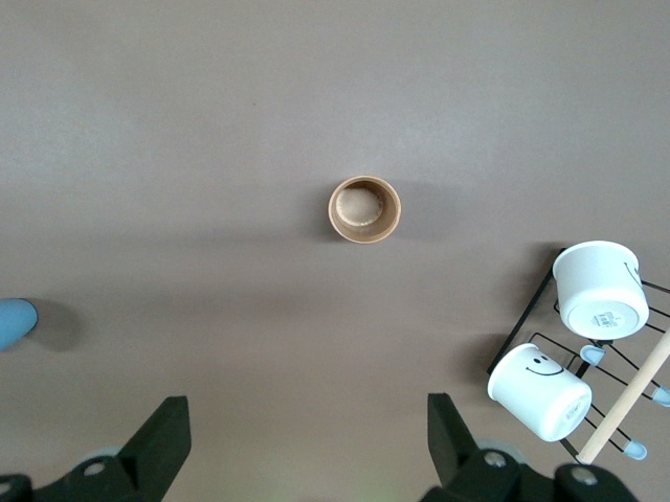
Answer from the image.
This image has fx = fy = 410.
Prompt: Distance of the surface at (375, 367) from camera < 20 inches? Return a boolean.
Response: False

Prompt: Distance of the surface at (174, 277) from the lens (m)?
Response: 0.61 metres

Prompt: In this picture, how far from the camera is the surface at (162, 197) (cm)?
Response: 59 centimetres

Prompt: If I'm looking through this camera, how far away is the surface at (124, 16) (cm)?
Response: 55 centimetres

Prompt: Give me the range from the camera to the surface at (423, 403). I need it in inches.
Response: 25 inches

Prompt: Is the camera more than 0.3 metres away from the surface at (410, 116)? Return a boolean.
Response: True

